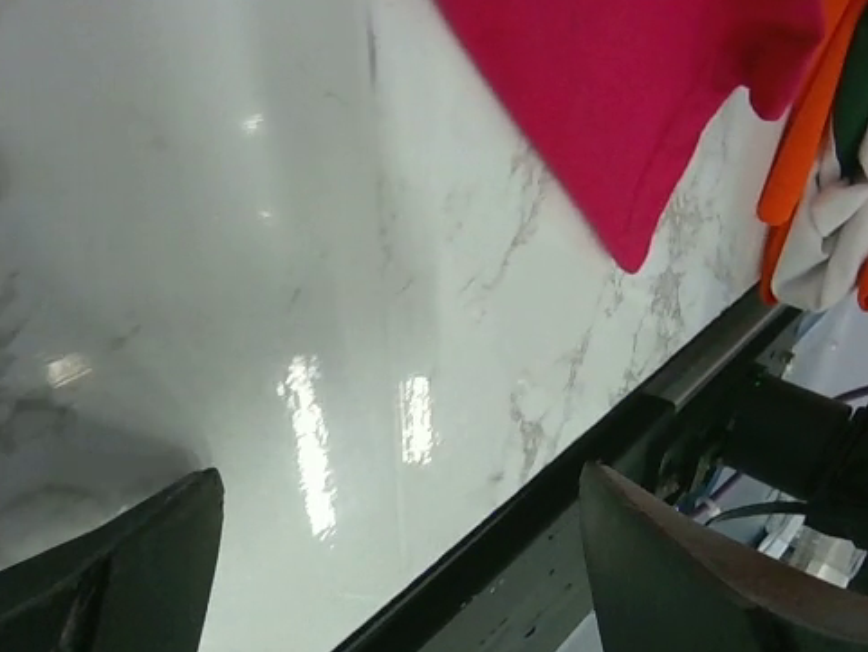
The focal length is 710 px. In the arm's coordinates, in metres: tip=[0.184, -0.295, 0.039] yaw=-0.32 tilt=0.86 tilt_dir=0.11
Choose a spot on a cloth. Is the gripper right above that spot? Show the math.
Cloth: pixel (834, 232)
Going straight down, the gripper lands at: (298, 426)
Error right in the picture ≈ 0.314 m
Error up in the picture ≈ -0.022 m, ignoring height (the point only appears above the landing spot because of the viewpoint)
Picture right, in the arm's axes = (cos(yaw), sin(yaw)) = (cos(-0.32), sin(-0.32)) = (0.949, -0.315)
Picture up, in the arm's axes = (-sin(yaw), cos(yaw)) = (0.315, 0.949)
Move = error right × picture right + error up × picture up = 0.314 × (0.949, -0.315) + (-0.022) × (0.315, 0.949) = (0.291, -0.120) m
Target = tip + move = (0.184, -0.295) + (0.291, -0.120) = (0.475, -0.415) m
Length of the move = √(0.291² + (-0.120)²) = 0.315 m
Lined up (within 0.02 m)? 0.315 ≥ 0.02, so no
